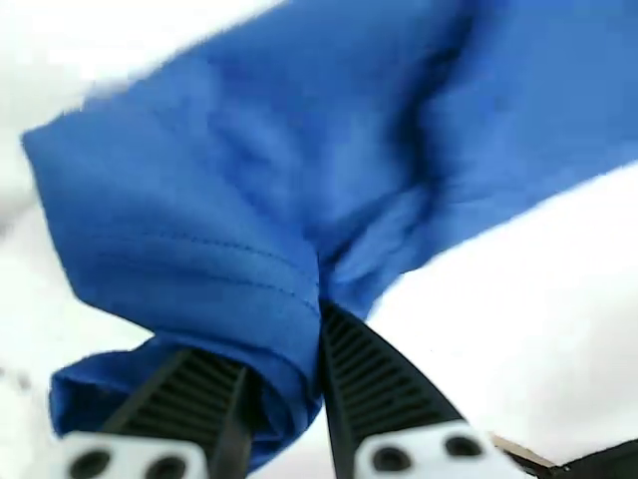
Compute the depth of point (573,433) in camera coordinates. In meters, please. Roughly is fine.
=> 0.26
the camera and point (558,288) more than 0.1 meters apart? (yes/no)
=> Yes
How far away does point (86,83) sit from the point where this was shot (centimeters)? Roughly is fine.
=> 16
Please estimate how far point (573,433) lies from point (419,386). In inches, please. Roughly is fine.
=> 9
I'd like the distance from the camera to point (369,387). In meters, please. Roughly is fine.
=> 0.09
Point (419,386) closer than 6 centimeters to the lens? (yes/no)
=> No
